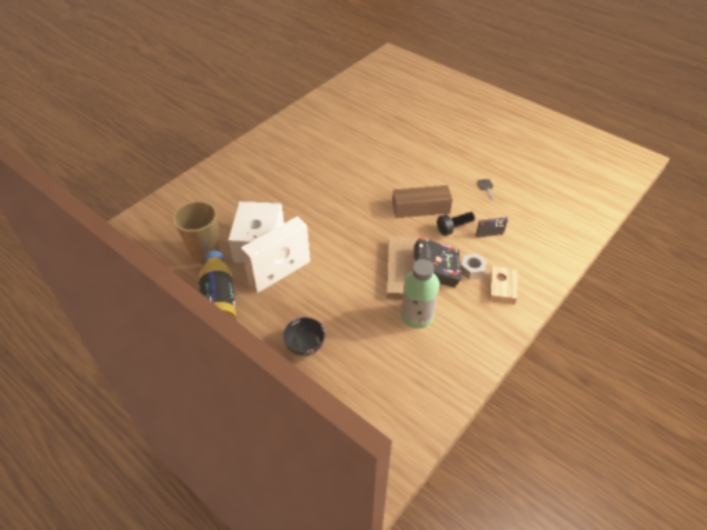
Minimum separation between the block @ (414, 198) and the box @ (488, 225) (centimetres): 6.9
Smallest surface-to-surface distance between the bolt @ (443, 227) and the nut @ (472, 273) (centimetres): 5.8
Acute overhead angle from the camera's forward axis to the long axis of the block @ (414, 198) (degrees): 83
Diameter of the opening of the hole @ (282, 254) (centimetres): 3.1
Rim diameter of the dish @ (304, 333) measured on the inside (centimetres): 6.1
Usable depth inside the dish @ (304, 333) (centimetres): 2.4
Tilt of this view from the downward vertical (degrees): 41
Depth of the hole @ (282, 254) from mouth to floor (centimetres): 0.5
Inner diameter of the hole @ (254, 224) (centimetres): 2.4
